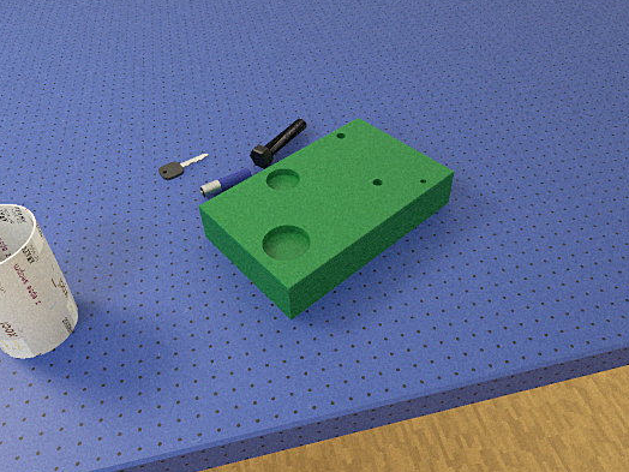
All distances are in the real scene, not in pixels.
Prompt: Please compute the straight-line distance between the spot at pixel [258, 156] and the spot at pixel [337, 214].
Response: About 12 cm

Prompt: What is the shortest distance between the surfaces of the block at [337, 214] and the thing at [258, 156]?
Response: About 3 cm

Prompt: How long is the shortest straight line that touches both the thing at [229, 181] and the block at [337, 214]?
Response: About 3 cm

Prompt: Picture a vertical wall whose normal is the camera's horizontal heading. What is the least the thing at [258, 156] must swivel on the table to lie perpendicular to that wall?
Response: About 36°

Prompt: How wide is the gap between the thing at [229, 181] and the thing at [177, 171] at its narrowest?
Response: About 3 cm

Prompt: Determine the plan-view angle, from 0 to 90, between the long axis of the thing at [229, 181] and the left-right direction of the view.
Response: About 33°

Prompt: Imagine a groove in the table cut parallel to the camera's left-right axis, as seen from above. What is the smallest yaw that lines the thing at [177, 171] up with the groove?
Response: About 36°

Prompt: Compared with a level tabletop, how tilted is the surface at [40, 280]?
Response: About 89°

